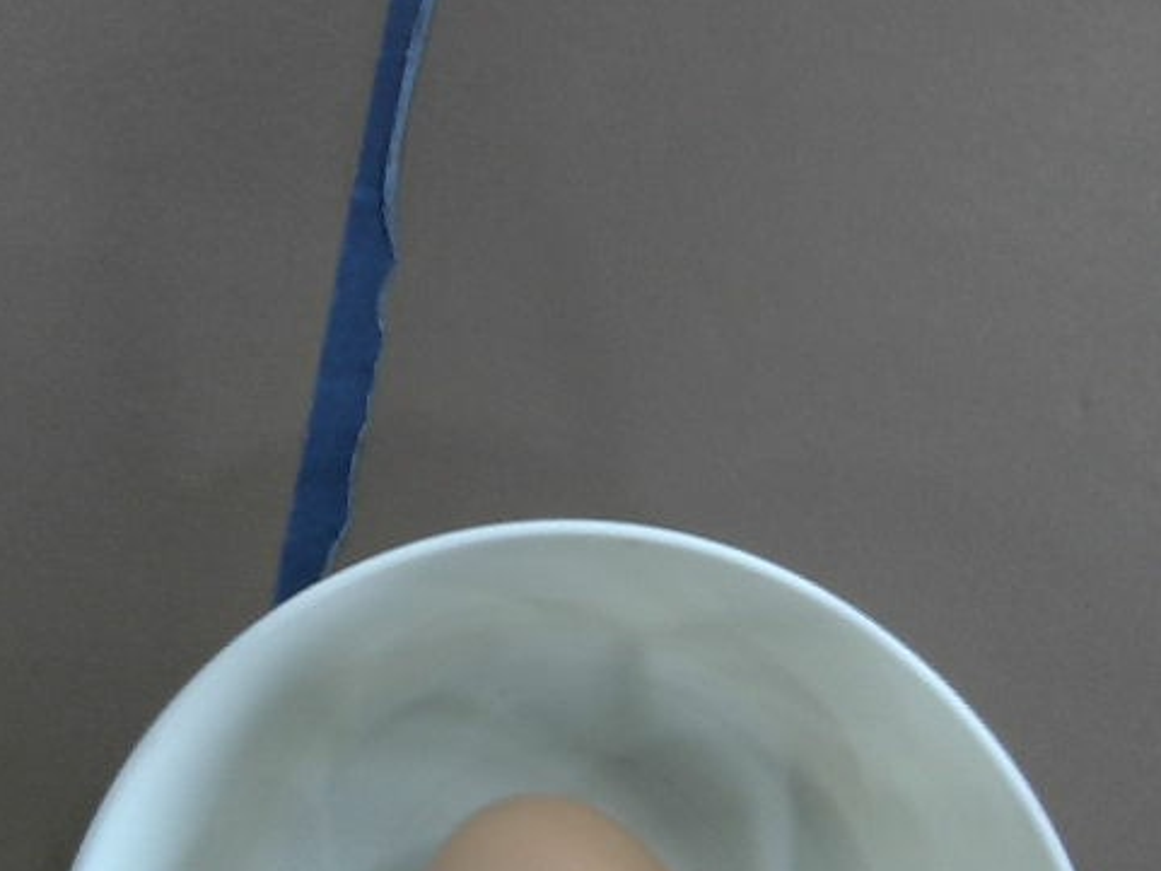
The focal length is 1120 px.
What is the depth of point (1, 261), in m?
0.195
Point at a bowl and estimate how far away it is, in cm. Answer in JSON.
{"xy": [862, 850], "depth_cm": 16.1}
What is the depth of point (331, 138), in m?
0.197
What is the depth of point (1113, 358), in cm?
18.6
